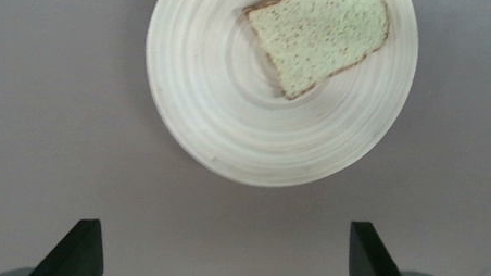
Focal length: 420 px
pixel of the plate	[196, 62]
